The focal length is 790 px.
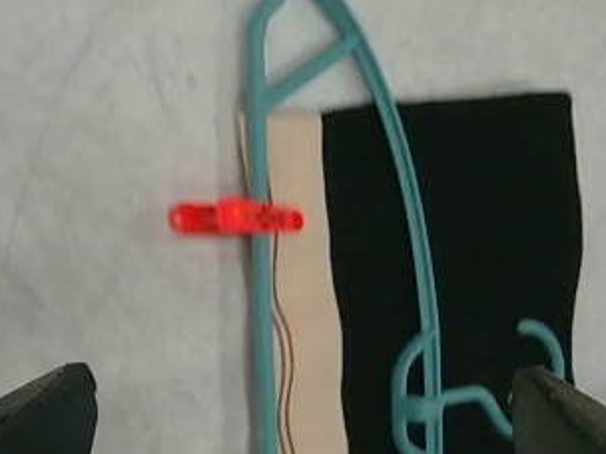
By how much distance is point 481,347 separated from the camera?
0.37 m

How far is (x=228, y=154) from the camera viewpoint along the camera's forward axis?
0.981 feet

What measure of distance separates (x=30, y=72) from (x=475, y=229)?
0.21m

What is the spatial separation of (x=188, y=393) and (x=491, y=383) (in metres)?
0.16

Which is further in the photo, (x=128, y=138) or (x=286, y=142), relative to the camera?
(x=286, y=142)

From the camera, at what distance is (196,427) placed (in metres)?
0.28

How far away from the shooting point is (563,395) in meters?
0.12

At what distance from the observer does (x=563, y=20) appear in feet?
1.39

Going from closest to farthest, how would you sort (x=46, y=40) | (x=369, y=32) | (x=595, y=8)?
(x=46, y=40), (x=369, y=32), (x=595, y=8)

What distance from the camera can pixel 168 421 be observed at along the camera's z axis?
0.28m

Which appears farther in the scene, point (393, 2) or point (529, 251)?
point (529, 251)

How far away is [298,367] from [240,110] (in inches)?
4.05

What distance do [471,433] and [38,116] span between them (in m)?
0.23

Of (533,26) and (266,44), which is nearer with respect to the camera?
(266,44)

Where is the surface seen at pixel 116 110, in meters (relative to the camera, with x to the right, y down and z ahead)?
(-0.063, -0.039, 0.273)

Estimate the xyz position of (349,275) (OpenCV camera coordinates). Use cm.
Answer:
(2.0, 2.1, 32.5)

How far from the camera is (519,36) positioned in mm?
403

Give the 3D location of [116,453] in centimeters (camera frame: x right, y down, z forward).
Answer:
(-6.4, 7.8, 26.6)

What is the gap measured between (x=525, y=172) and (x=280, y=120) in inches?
5.87

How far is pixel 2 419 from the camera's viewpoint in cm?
11.2

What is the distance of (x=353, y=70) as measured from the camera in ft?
1.10

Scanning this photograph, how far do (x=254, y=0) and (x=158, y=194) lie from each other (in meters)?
0.09

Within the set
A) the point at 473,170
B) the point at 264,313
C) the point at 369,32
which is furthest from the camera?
the point at 473,170
